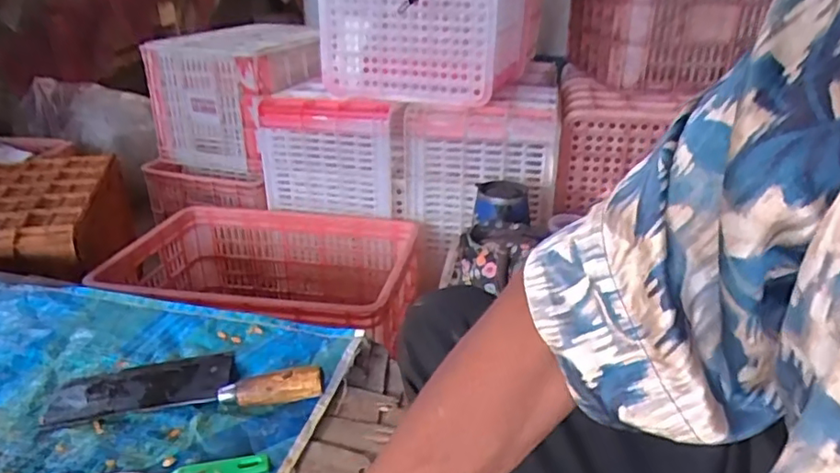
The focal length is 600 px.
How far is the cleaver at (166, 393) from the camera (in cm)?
61.0
